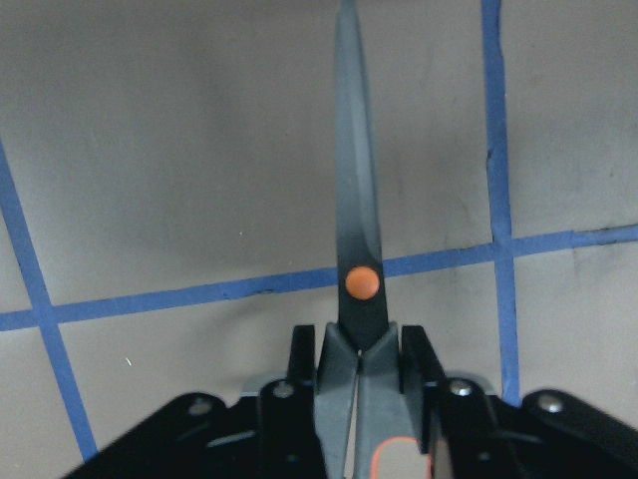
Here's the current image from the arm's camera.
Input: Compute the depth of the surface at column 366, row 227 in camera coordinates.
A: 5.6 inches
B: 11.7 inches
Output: A
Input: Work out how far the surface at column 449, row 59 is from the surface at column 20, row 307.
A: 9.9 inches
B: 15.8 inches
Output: A
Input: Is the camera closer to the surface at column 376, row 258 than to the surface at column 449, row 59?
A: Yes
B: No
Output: A
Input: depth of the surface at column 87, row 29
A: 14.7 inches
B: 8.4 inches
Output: B
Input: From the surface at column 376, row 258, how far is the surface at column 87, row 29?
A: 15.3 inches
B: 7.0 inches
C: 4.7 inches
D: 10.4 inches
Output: B
